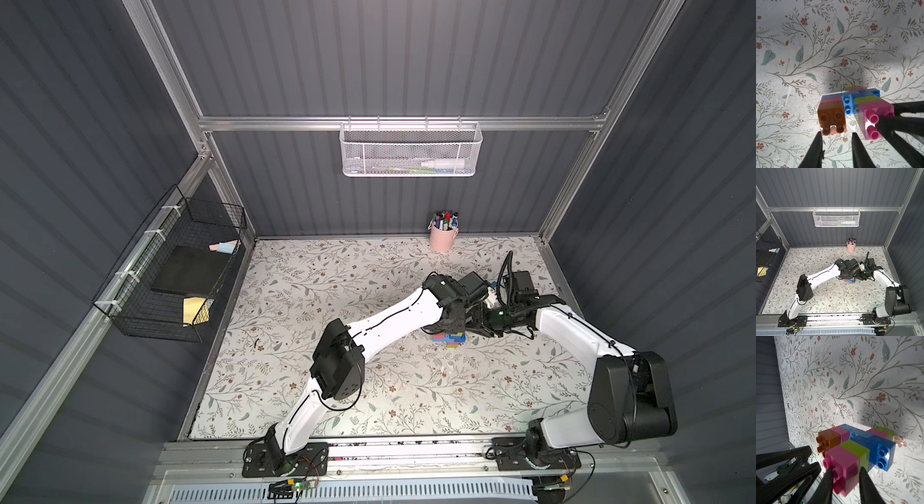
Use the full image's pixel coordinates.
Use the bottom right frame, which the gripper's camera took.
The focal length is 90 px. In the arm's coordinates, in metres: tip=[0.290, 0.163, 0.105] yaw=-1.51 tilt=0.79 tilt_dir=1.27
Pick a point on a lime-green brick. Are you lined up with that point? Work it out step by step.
Lime-green brick: pixel (855, 448)
Where the gripper would land, going straight down: (848, 472)
Offset right in the image ≈ -0.004 m
Offset up in the image ≈ 0.015 m
Image right, in the arm's axes = (cos(yaw), sin(yaw)) = (cos(-1.51), sin(-1.51)) = (0.061, -0.998)
Image up, in the arm's axes = (-sin(yaw), cos(yaw)) = (0.998, 0.061)
Move = offset right × image right + offset up × image up = -0.004 × (0.061, -0.998) + 0.015 × (0.998, 0.061) = (0.015, 0.005) m
Goal = tip + move = (0.290, 0.163) + (0.015, 0.005) = (0.305, 0.168) m
Length of the move = √(0.015² + 0.005²) = 0.016 m
Lined up (within 0.02 m)? 0.016 < 0.02, so yes
